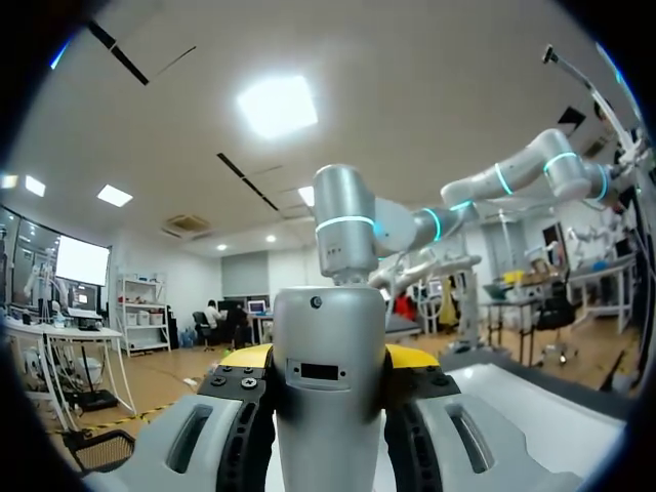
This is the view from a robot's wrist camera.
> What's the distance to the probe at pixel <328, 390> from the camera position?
0.070 m.
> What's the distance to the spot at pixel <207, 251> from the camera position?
4.956 m.
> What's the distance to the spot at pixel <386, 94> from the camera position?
1.562 m.
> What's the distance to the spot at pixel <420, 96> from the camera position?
1.543 m.
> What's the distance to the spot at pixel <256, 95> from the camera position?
1.347 m.
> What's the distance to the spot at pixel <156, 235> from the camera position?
3.718 m.
